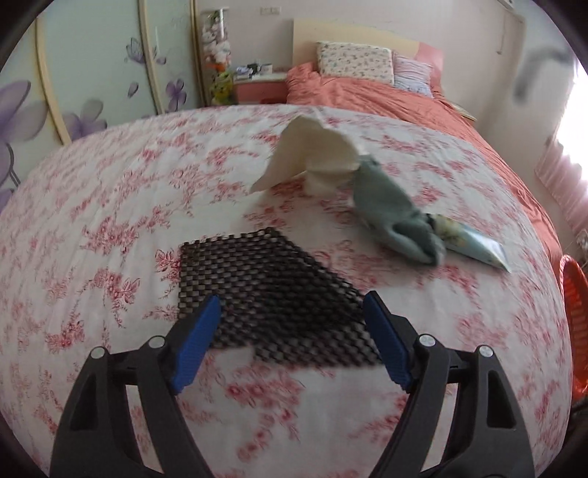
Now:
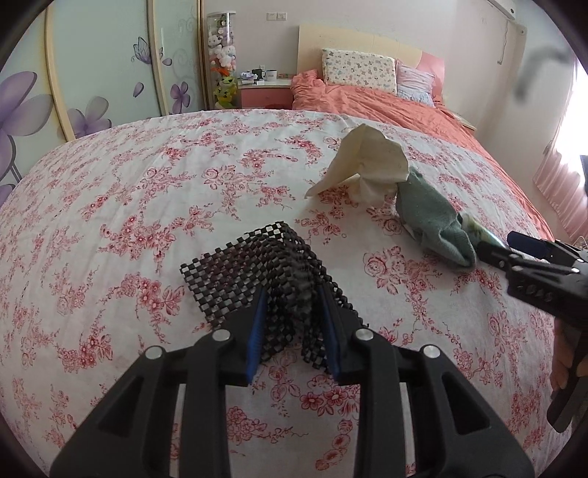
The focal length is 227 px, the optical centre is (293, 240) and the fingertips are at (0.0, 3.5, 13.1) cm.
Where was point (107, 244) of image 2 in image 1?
[86, 242]
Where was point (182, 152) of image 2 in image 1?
[156, 153]
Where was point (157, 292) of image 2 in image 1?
[119, 283]
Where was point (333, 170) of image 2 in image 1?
[276, 164]
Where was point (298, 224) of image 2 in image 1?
[245, 218]
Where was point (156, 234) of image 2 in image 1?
[124, 232]
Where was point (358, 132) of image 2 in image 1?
[297, 124]
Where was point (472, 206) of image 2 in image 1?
[451, 195]
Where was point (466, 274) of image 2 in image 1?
[431, 271]
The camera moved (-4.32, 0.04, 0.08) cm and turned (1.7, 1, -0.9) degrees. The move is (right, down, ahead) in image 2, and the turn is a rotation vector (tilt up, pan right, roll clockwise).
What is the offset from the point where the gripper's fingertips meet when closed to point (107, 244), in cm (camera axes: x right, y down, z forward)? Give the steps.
Same point in image 1: (86, 242)
Lens distortion: too large to triangulate
Estimated depth ≈ 14.6 cm
Right of the camera ≈ -15.9 cm
Down from the camera ≈ 0.4 cm
Offset = (right, down, depth) − fingertips = (-15.9, 0.4, 14.6) − (0.0, 3.5, 13.1) = (-15.9, -3.1, 1.5) cm
Between the fingers? no
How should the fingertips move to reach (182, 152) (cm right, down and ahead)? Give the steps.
Same point in image 1: (156, 153)
Lens distortion: too large to triangulate
Estimated depth ≈ 23.7 cm
Right of the camera ≈ -13.5 cm
Down from the camera ≈ -10.8 cm
Offset = (right, down, depth) − fingertips = (-13.5, -10.8, 23.7) − (0.0, 3.5, 13.1) = (-13.5, -14.3, 10.6) cm
Between the fingers? no
